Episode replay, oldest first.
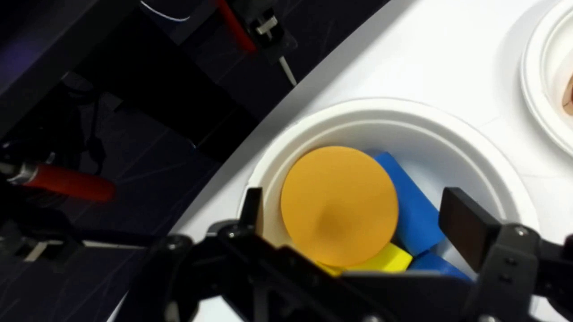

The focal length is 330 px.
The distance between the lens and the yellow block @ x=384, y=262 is one hundred ninety-six millimetres.
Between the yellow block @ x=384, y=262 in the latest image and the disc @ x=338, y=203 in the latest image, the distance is forty-five millimetres.
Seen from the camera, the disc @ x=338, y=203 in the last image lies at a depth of one hundred ninety-five millimetres.
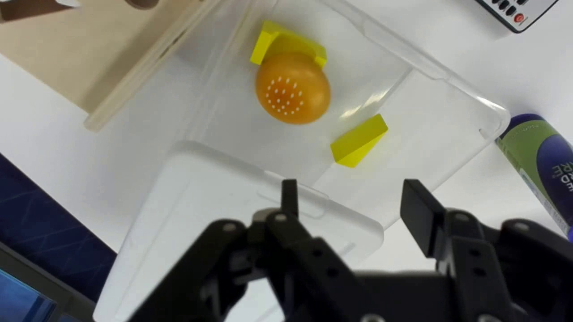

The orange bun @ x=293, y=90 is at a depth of two hundred ninety-three millimetres.
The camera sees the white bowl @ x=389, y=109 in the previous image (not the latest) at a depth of one hundred ninety-five millimetres.
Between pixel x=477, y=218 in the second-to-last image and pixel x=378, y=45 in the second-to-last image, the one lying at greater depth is pixel x=378, y=45 in the second-to-last image.
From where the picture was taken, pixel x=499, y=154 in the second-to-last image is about one hundred sixty-seven millimetres away.
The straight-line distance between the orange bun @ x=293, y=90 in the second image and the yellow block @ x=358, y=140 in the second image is one hundred eight millimetres.
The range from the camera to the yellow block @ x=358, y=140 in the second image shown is three hundred sixty-two millimetres.
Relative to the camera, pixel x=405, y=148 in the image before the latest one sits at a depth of two hundred fourteen millimetres.
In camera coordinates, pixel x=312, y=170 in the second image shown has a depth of four hundred eleven millimetres.
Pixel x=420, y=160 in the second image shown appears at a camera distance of three hundred ninety-six millimetres.
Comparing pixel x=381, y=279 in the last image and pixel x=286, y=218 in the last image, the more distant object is pixel x=286, y=218 in the last image.
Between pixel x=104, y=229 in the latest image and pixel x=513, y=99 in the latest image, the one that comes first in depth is pixel x=513, y=99 in the latest image.
